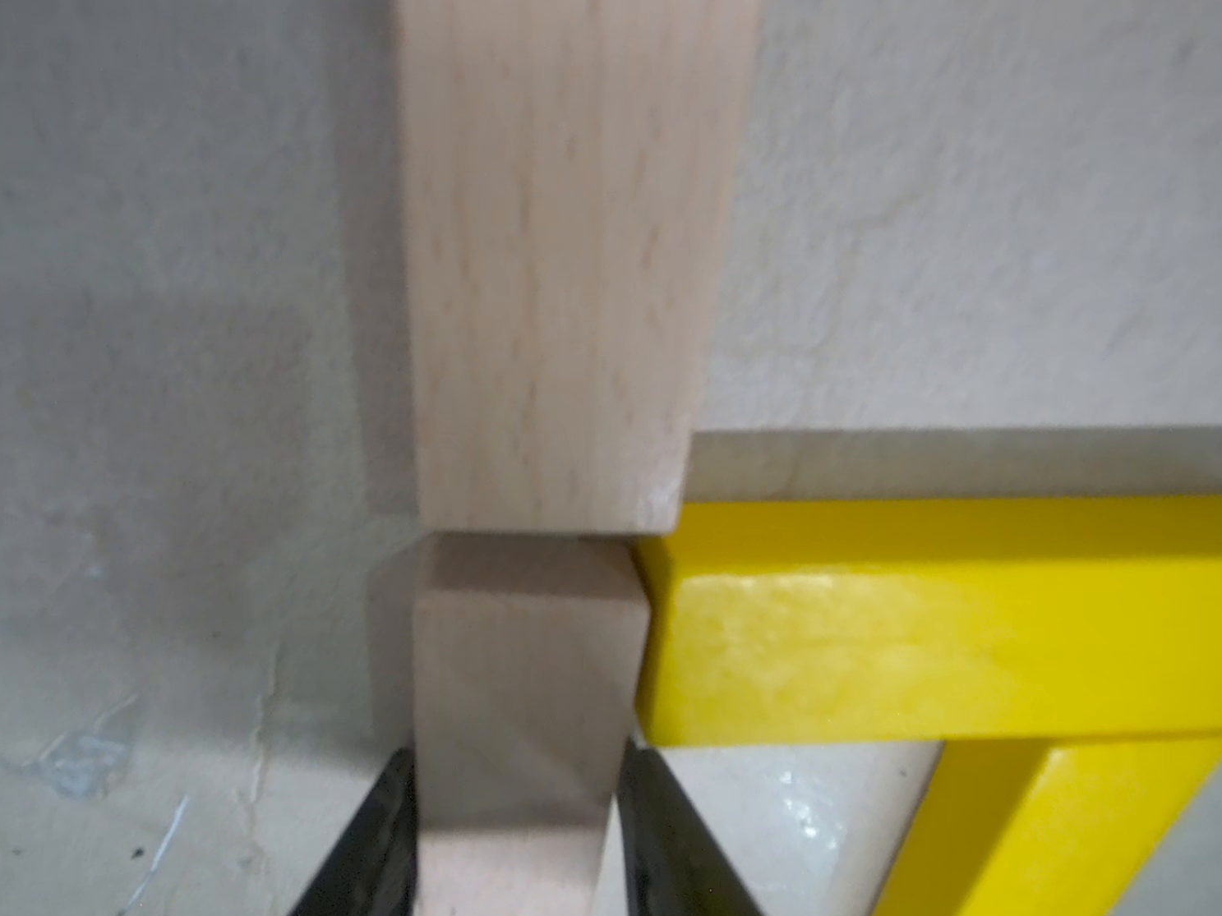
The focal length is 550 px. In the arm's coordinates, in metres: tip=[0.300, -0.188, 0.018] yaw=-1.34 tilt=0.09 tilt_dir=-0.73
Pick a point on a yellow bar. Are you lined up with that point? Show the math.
Yellow bar: at (965, 637)
Spot straight below the gripper: (538, 780)
Gap right in the picture ≈ 0.054 m
Gap up in the picture ≈ 0.038 m
Picture right, in the arm's axes = (cos(yaw), sin(yaw)) = (cos(-1.34), sin(-1.34)) = (0.229, -0.973)
Picture up, in the arm's axes = (-sin(yaw), cos(yaw)) = (0.973, 0.229)
Move = gap right × picture right + gap up × picture up = 0.054 × (0.229, -0.973) + 0.038 × (0.973, 0.229) = (0.049, -0.044) m
Goal = tip + move = (0.300, -0.188) + (0.049, -0.044) = (0.349, -0.232) m
Length of the move = √(0.049² + (-0.044)²) = 0.066 m
Lined up (within 0.02 m)? 0.066 ≥ 0.02, so no
